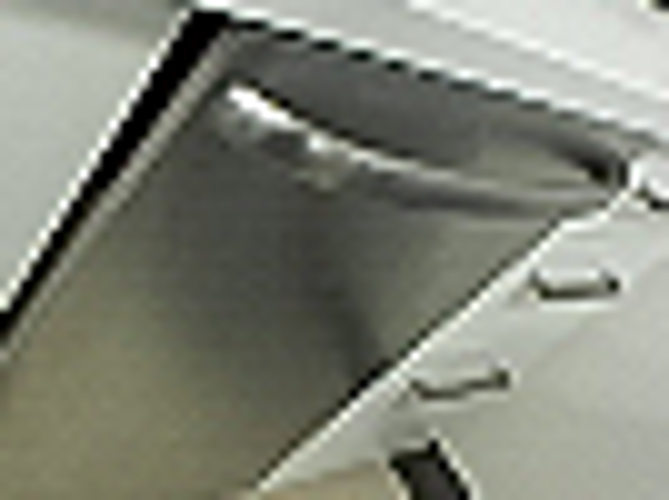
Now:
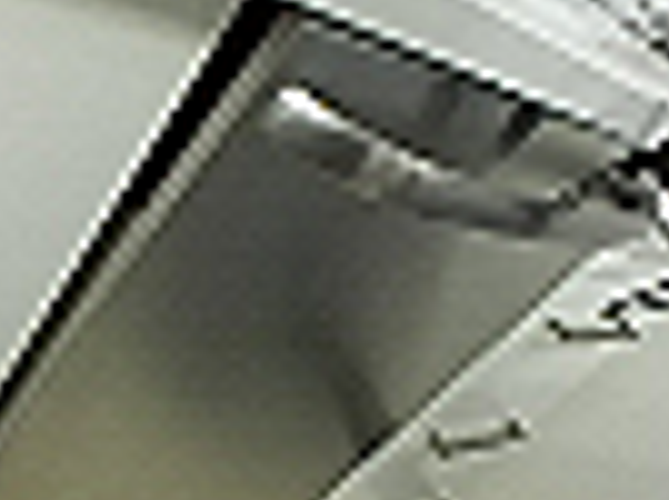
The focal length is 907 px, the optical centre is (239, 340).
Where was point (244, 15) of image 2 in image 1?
[194, 24]
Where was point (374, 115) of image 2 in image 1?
[329, 114]
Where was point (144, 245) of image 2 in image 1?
[117, 222]
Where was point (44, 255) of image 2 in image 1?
[25, 230]
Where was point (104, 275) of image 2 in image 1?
[81, 248]
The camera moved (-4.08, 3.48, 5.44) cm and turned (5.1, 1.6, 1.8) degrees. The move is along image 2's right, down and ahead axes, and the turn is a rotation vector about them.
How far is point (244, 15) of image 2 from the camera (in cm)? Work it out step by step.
Same point in image 1: (194, 24)
Lens distortion: small
Without the rotation = (194, 24) rotated by (-5.1, -1.6, -1.8) degrees = (162, 113)
Parallax in y = 113 - 15 = 98 px
Pixels from centre = 113 - 340 = -227 px
Depth = (focal length * move down - pixels from centre * move ahead) / parallax = (907 * 3.48 - (-227) * 5.44) / 98 = (3156.36 - (-1234.88)) / 98 = 4391.24 / 98 = 44.8 cm
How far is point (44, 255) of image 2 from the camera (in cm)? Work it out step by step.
Same point in image 1: (25, 230)
Lens distortion: small
Without the rotation = (25, 230) rotated by (-5.1, -1.6, -1.8) degrees = (-3, 318)
Parallax in y = 318 - 255 = 63 px
Pixels from centre = 318 - 340 = -22 px
Depth = (focal length * move down - pixels from centre * move ahead) / parallax = (907 * 3.48 - (-22) * 5.44) / 63 = (3156.36 - (-119.68)) / 63 = 3276.04 / 63 = 52.0 cm
